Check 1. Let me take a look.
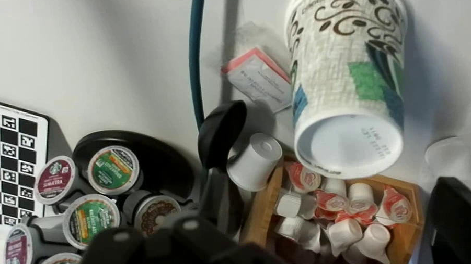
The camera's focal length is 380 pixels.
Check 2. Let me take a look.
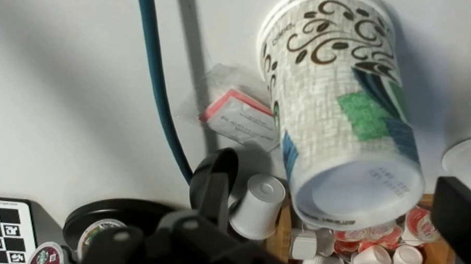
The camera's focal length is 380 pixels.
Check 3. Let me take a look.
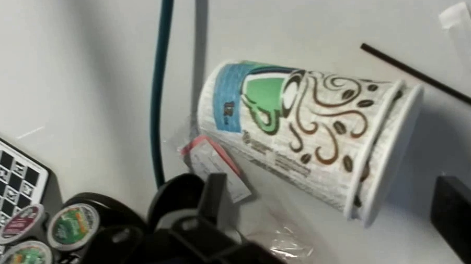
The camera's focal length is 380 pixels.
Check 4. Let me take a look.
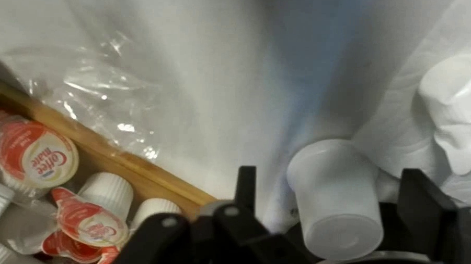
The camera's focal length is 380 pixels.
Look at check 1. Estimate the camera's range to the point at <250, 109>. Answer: approximately 0.375 metres
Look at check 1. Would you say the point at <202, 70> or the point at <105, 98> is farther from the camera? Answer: the point at <105, 98>
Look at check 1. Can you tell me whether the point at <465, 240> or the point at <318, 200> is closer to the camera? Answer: the point at <465, 240>
